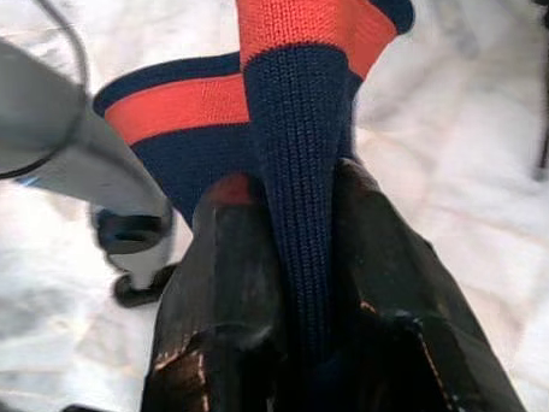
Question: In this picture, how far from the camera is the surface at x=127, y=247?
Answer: Roughly 56.5 cm from the viewpoint.

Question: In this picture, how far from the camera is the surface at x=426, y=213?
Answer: Roughly 98.2 cm from the viewpoint.

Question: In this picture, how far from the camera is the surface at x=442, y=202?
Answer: Roughly 99.3 cm from the viewpoint.

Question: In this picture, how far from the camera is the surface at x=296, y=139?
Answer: Roughly 6.8 cm from the viewpoint.

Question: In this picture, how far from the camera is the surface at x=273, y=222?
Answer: Roughly 6.7 cm from the viewpoint.

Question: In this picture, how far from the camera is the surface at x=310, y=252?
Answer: Roughly 6.5 cm from the viewpoint.

